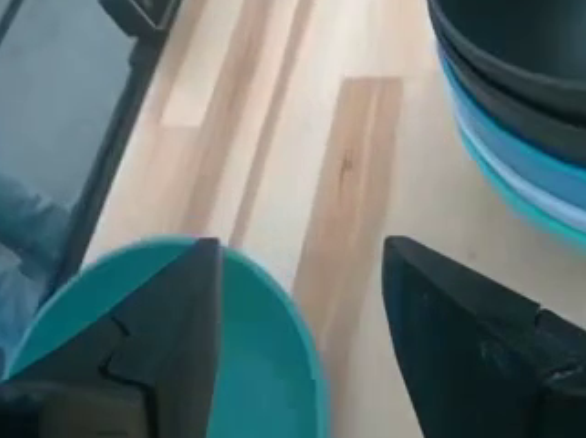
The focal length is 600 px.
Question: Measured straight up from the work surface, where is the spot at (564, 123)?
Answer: 12.9 centimetres

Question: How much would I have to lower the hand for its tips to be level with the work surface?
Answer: 18.3 centimetres

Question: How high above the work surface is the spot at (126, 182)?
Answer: 0.0 centimetres

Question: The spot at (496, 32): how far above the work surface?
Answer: 9.2 centimetres

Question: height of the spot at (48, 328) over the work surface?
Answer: 6.6 centimetres

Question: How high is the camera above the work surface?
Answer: 28.3 centimetres

